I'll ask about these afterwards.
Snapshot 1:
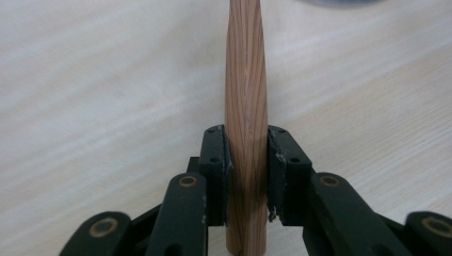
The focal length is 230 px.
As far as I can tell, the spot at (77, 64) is 14.1 cm from the camera.
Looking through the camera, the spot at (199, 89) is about 14.9 cm away.
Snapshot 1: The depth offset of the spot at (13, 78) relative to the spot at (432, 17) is -3.5 cm.
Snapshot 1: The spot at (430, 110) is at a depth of 16.4 cm.
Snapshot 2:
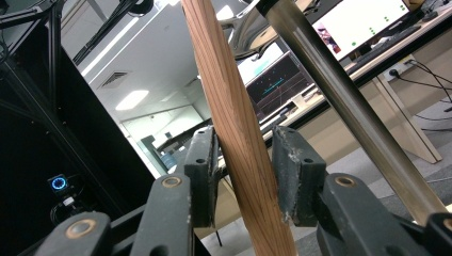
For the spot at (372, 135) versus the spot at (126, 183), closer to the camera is the spot at (372, 135).
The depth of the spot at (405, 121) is 168.3 cm.
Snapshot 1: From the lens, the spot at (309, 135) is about 15.3 cm away.
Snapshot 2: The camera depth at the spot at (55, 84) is 144.8 cm.
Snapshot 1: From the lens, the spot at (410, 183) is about 15.6 cm away.
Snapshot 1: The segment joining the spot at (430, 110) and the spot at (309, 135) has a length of 9.4 cm.
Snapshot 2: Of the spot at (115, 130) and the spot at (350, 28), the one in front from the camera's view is the spot at (115, 130).
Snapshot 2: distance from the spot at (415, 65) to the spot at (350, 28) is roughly 69.6 cm
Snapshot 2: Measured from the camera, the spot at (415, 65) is 158.8 cm away.
